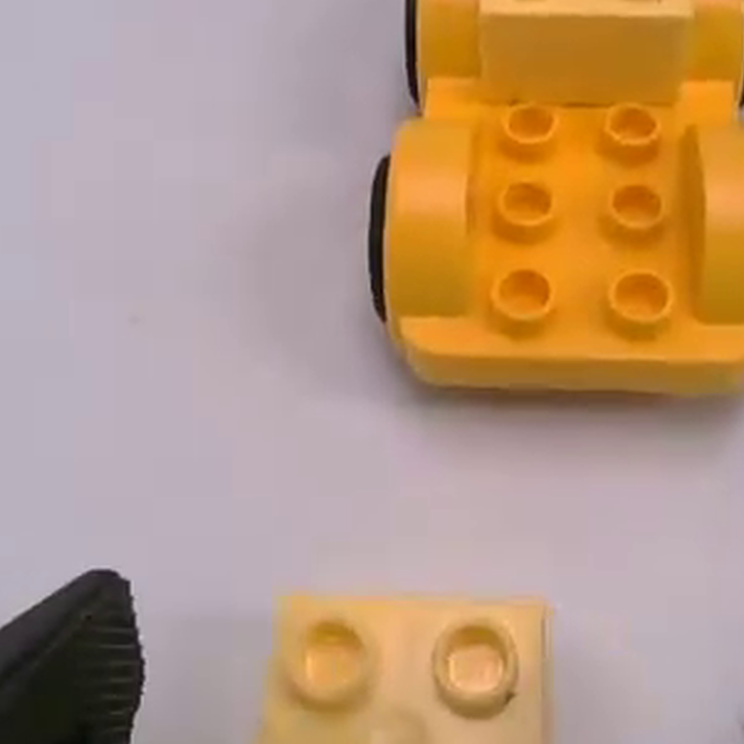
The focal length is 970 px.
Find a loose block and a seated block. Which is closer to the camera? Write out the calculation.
Loose block: at (399, 742), depth ≈ 10.1 cm
Seated block: at (587, 38), depth ≈ 14.6 cm
Depths: 10.1 < 14.6
Closer to the camera: loose block
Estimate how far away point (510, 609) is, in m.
0.11
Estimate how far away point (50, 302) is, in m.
0.16
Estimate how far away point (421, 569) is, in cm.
13.5
